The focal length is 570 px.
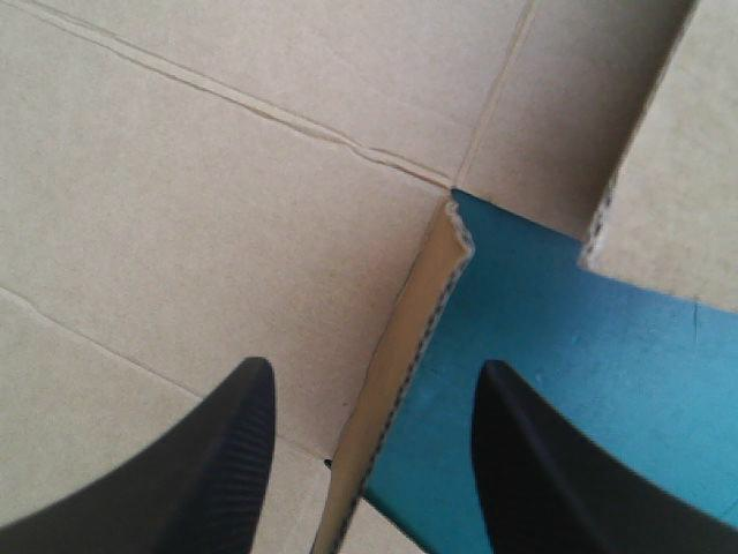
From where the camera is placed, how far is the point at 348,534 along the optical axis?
19.7cm

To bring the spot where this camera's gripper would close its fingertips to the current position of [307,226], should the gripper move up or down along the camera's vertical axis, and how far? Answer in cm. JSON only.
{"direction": "up", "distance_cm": 4.0}

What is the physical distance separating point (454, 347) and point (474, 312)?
0.52 inches

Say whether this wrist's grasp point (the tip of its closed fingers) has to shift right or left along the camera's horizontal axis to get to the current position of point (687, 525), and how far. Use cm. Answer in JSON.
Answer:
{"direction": "right", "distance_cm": 3.5}

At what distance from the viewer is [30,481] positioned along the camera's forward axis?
22.3 centimetres

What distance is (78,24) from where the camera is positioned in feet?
0.627

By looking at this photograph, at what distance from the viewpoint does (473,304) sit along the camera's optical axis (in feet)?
0.580

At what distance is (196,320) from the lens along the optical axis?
0.648 ft

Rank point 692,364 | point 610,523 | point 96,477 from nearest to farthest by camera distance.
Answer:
point 610,523 → point 692,364 → point 96,477

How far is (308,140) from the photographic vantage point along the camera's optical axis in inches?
7.10

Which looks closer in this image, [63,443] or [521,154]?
[521,154]

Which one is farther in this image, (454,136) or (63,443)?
(63,443)

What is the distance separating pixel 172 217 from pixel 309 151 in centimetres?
5.4

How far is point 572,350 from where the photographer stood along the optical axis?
173 millimetres

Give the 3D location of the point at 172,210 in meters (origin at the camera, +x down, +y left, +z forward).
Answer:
(-0.013, 0.066, 0.194)

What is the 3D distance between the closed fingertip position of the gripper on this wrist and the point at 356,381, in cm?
6.7

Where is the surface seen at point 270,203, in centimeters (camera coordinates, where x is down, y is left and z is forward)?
(-1.5, 3.2, 18.6)

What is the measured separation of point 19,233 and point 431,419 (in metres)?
0.160

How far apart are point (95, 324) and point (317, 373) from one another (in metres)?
0.084

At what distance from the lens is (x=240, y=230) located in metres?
0.189

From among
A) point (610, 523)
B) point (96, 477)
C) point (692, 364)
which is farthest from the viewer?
point (96, 477)

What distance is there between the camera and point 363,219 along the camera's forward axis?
180mm

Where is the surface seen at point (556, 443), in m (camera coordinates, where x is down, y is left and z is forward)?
(0.029, -0.029, 0.087)

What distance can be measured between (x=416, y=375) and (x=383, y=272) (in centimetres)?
3.5

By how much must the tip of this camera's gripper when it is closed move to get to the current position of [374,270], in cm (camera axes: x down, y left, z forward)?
(-2.6, -0.1, 6.0)

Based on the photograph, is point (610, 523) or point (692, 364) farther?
point (692, 364)

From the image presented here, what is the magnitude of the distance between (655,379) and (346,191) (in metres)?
0.108
